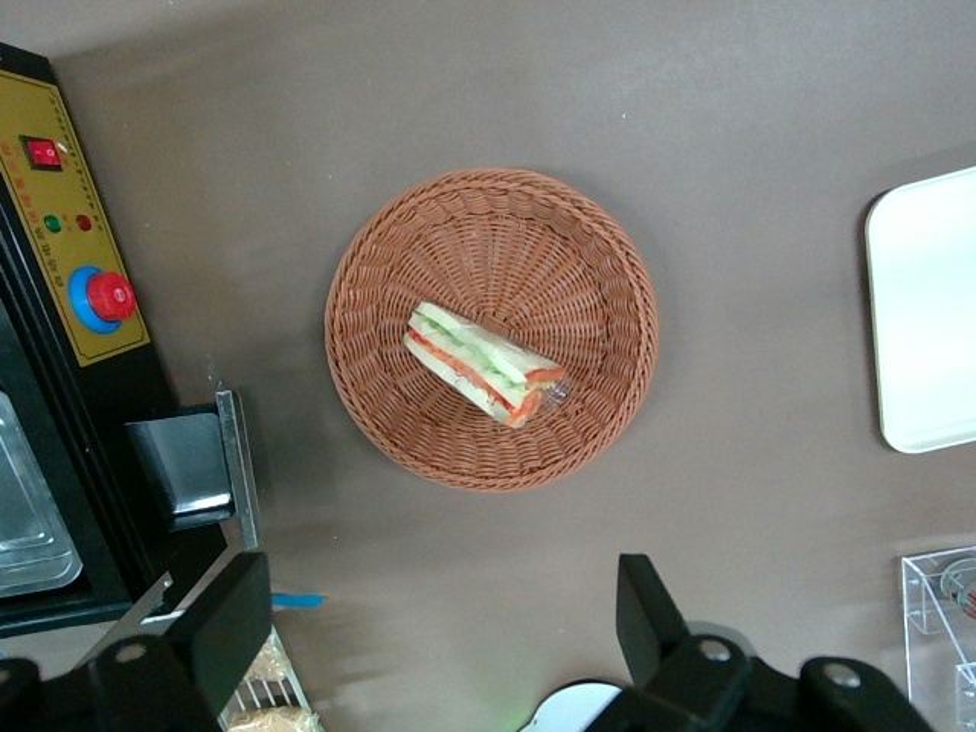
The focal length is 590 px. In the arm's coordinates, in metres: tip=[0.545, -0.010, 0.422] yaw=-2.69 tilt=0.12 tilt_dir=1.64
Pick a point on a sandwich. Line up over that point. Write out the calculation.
Sandwich: at (484, 362)
Where the gripper would land: (495, 311)
Gap right in the picture ~ -0.007 m
Gap up in the picture ~ -0.028 m
Picture right, in the arm's axes = (cos(yaw), sin(yaw)) = (cos(-2.69), sin(-2.69)) = (-0.900, -0.436)
Picture up, in the arm's axes = (-sin(yaw), cos(yaw)) = (0.436, -0.900)
Move = gap right * picture right + gap up * picture up = -0.007 * (-0.900, -0.436) + (-0.028) * (0.436, -0.900) = (-0.006, 0.028) m
New position = tip + move = (0.545, -0.010) + (-0.006, 0.028) = (0.539, 0.018) m
Distance to move = sqrt((-0.006)**2 + 0.028**2) = 0.029 m
Lined up before the move (within 0.02 m)? 0.029 >= 0.02, so no
